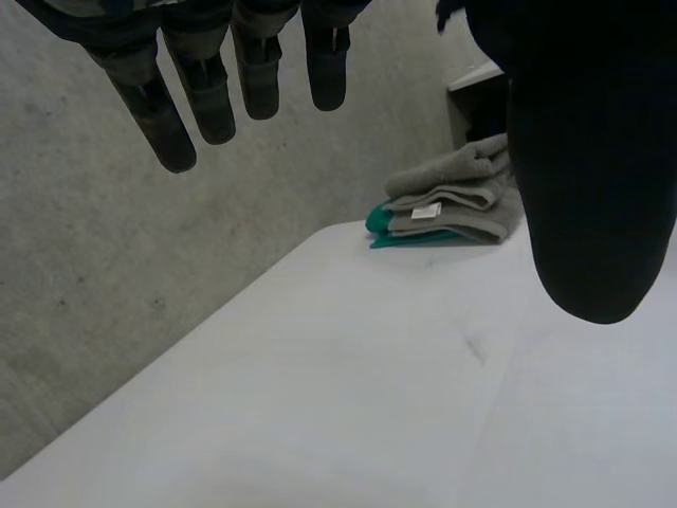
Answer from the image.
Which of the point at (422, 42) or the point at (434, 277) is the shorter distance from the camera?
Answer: the point at (434, 277)
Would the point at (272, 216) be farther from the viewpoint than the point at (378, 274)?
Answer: yes
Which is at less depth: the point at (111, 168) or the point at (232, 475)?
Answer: the point at (232, 475)
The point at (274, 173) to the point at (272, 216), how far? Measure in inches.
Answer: 3.8 inches
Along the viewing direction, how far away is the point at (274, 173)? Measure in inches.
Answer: 35.6 inches
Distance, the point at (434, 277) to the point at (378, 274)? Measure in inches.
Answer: 4.0 inches
